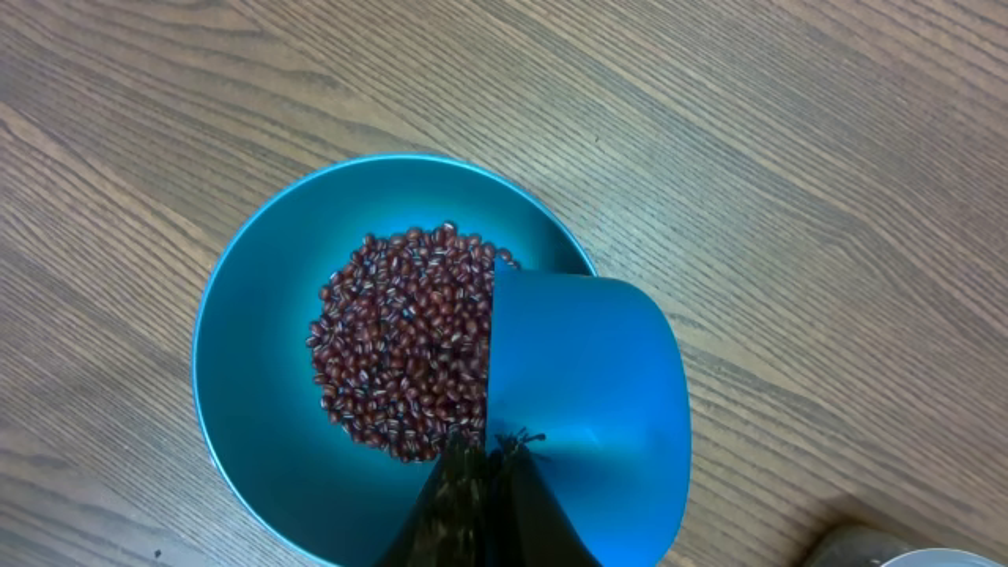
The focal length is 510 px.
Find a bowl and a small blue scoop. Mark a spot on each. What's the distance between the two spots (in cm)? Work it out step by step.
Bowl: at (326, 490), depth ≈ 22.9 cm
Small blue scoop: at (586, 363), depth ≈ 11.3 cm
Difference across the image ≈ 12.4 cm
Depth difference = 22.9 - 11.3 = 11.6 cm
Distance = √(difference across the image² + depth difference²) = √(12.4² + 11.6²) = 17.0 cm
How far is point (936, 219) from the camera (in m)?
0.290
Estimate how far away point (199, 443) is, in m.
0.304
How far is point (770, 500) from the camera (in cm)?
29.6
